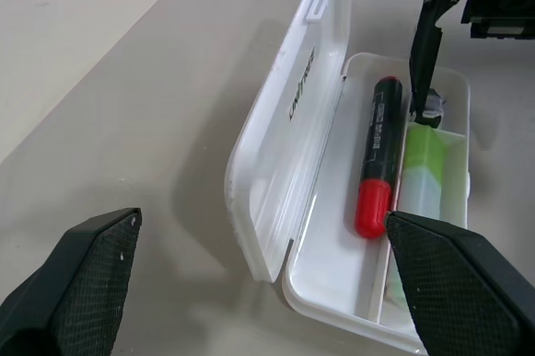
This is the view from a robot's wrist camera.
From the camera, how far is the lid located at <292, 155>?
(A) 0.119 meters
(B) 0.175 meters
B
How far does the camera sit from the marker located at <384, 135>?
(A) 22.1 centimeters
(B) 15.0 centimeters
A
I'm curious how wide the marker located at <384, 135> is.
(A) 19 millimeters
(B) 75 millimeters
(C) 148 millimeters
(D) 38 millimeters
A
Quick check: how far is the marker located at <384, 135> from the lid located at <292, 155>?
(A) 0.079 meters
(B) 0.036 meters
A
